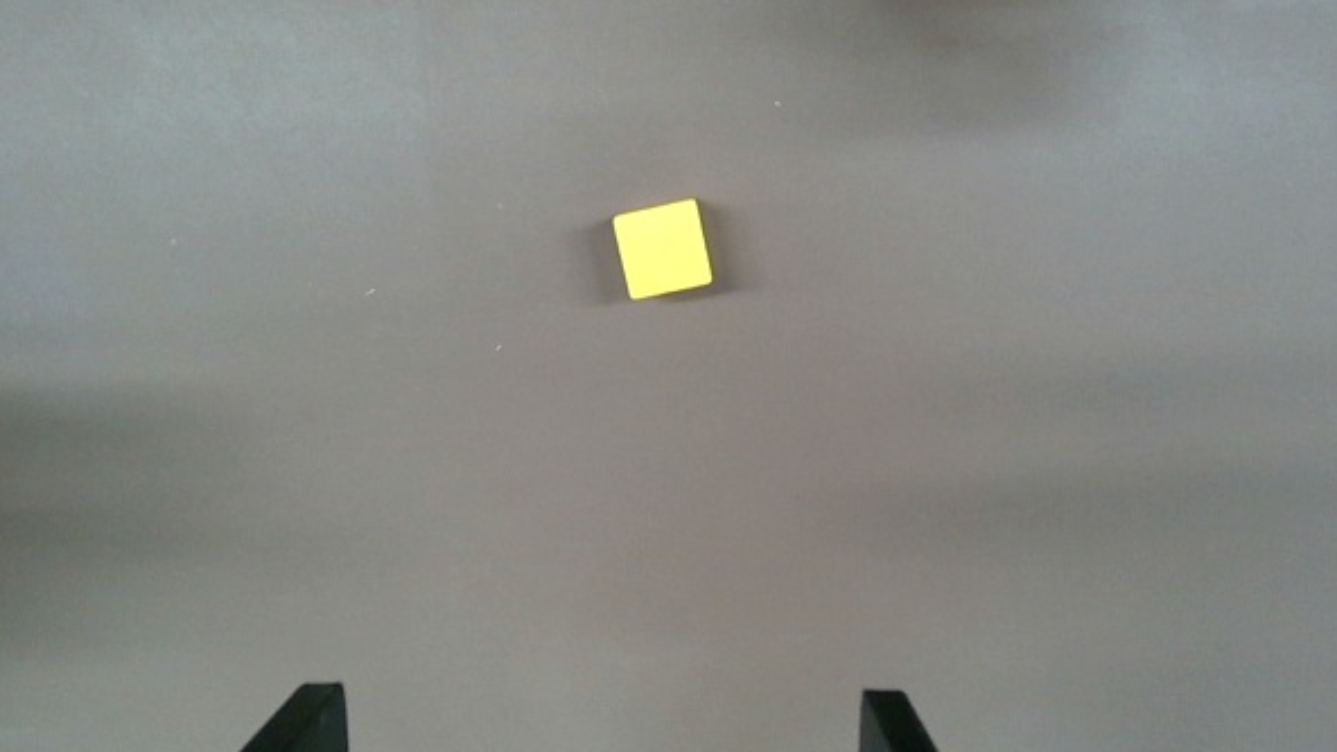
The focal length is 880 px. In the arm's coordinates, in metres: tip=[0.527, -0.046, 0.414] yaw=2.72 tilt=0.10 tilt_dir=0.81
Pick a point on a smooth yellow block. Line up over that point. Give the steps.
Smooth yellow block: at (660, 238)
Spot straight below the gripper: (667, 351)
Gap right in the picture ≈ -0.003 m
Gap up in the picture ≈ 0.074 m
Picture right, in the arm's axes = (cos(yaw), sin(yaw)) = (cos(2.72), sin(2.72)) = (-0.912, 0.409)
Picture up, in the arm's axes = (-sin(yaw), cos(yaw)) = (-0.409, -0.912)
Move = gap right · picture right + gap up · picture up = -0.003 · (-0.912, 0.409) + 0.074 · (-0.409, -0.912) = (-0.028, -0.069) m
Goal = tip + move = (0.527, -0.046) + (-0.028, -0.069) = (0.499, -0.115) m
Length of the move = √((-0.028)² + (-0.069)²) = 0.074 m
Lined up already (within 0.02 m)? 0.074 ≥ 0.02, so no
